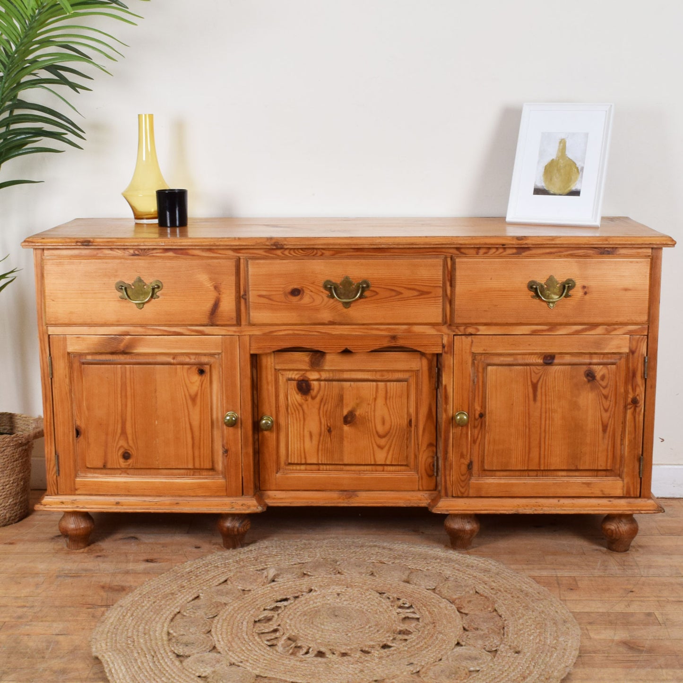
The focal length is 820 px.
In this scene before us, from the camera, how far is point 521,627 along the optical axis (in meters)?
1.88

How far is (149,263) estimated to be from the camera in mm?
2113

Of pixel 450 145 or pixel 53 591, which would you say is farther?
pixel 450 145

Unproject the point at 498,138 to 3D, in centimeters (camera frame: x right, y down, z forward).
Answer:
(48, -62, 250)

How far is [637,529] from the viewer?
2.23 m

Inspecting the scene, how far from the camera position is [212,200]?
8.40ft

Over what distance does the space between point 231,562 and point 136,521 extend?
0.45 m

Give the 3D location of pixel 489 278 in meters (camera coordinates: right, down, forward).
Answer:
(0.38, -0.16, 2.11)

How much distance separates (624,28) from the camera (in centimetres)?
242

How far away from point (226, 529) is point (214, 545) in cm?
10

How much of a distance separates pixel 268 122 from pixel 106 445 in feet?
3.54

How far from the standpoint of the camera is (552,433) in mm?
2184

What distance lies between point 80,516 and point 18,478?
31 centimetres

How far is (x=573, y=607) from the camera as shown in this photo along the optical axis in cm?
198

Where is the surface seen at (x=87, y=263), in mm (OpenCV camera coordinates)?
(-658, -201, 2121)

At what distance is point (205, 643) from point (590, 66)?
1927 mm

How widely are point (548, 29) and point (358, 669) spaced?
6.10ft

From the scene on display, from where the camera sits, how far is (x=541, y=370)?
216 cm

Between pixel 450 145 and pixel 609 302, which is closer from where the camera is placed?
pixel 609 302

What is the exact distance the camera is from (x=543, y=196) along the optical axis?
7.76 feet
